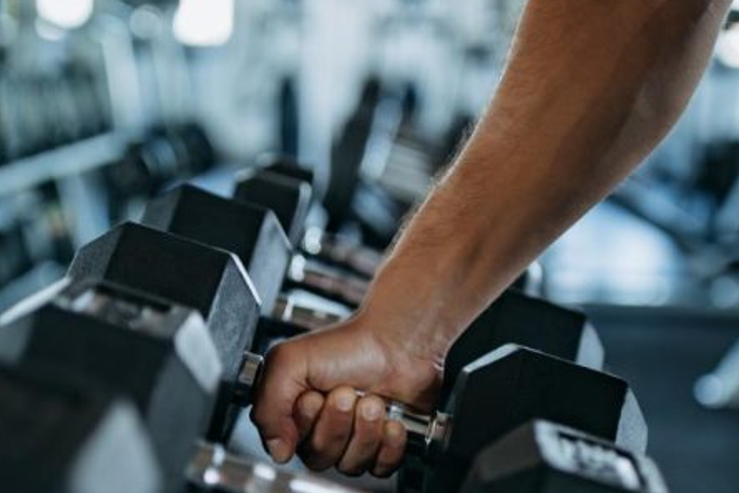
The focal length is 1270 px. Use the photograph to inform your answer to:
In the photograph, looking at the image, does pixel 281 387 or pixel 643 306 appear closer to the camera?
pixel 281 387

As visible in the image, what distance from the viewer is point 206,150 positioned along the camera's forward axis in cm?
624

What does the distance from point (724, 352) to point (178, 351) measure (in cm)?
447

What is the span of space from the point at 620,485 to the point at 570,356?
1.31 ft

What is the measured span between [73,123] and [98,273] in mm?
4304

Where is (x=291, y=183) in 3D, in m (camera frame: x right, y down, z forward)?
(-0.07, -0.06, 1.19)

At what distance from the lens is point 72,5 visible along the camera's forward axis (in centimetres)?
637

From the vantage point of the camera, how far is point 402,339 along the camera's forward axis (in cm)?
88

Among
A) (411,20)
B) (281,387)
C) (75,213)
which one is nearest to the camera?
(281,387)

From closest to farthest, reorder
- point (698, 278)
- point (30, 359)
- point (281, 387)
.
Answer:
point (30, 359), point (281, 387), point (698, 278)

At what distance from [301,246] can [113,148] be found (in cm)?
404

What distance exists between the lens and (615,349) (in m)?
4.71

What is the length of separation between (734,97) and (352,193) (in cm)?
738

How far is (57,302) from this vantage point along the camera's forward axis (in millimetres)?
552

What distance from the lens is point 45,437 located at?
40 centimetres

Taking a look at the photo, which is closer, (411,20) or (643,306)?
(643,306)

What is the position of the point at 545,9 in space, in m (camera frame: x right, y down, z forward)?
(0.13, -0.17, 0.92)

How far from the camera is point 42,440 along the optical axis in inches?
15.8

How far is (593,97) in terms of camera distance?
0.89m

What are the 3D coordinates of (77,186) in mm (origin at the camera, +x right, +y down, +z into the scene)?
(-1134, -231, 4892)

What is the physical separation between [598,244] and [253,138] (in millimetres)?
2756

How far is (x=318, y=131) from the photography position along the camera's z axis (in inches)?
327

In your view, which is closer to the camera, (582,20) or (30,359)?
(30,359)
